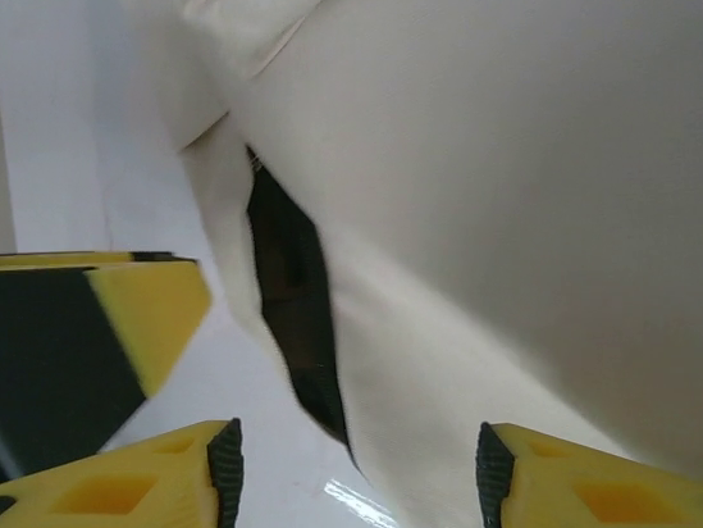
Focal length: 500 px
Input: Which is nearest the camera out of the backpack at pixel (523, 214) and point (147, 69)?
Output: the backpack at pixel (523, 214)
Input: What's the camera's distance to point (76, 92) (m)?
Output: 0.357 meters
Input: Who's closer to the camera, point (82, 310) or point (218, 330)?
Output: point (82, 310)
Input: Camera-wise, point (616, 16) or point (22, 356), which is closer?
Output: point (22, 356)
